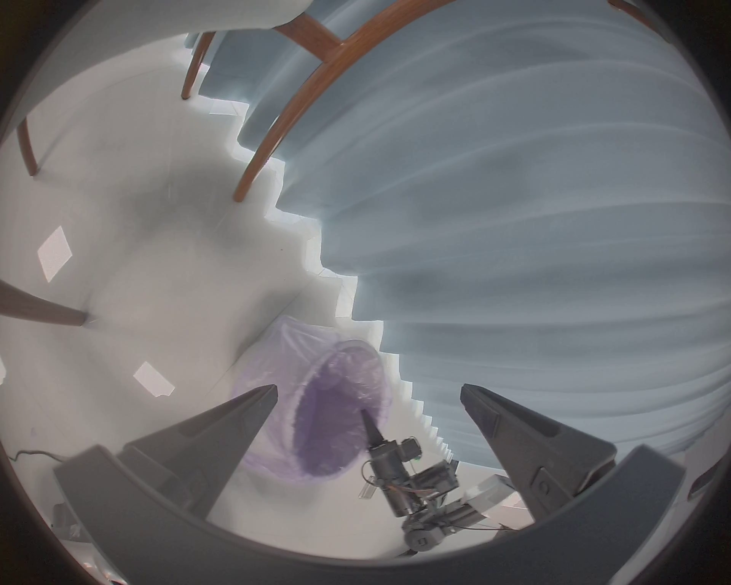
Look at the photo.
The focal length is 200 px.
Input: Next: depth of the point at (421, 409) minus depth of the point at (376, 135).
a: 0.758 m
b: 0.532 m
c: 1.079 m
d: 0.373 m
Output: a
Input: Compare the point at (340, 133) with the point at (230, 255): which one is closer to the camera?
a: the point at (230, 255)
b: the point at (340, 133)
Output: b
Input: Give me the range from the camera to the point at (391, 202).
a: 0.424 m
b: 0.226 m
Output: a
